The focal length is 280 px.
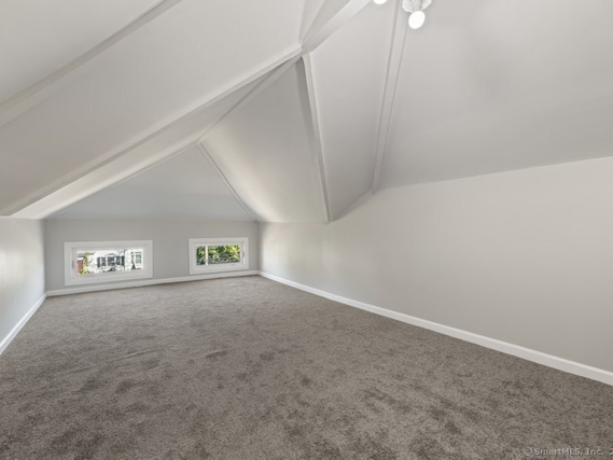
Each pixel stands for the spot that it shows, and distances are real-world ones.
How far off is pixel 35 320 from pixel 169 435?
10.2ft

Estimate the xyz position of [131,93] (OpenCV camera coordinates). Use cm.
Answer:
(-96, -75, 151)

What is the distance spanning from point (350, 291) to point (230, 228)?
10.7 feet

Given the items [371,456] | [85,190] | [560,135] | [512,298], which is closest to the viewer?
[371,456]

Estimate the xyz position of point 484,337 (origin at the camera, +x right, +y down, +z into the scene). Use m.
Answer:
(1.61, 0.98, 2.68)

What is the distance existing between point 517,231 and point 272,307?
2.86m

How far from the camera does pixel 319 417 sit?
165 centimetres

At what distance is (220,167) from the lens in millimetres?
4286

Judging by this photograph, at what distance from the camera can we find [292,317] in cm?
350

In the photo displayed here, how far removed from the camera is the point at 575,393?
1.95 meters

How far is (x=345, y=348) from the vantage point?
261cm

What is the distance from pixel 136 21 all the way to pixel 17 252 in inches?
122

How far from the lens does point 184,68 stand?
1.52 m

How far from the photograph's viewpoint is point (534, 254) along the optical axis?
7.78 ft

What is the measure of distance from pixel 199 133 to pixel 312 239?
2404 millimetres

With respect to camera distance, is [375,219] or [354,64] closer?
[354,64]

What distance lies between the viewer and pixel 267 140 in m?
3.04

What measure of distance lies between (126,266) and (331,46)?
5.21 metres

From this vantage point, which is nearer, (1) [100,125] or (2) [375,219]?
(1) [100,125]

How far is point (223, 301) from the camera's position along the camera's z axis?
424 centimetres

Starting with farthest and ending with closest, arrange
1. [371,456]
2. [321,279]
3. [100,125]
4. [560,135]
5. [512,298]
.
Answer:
[321,279] > [512,298] > [560,135] > [100,125] > [371,456]

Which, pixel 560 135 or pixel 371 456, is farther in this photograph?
pixel 560 135

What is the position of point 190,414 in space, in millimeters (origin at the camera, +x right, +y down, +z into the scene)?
(-697, 1098, 1657)
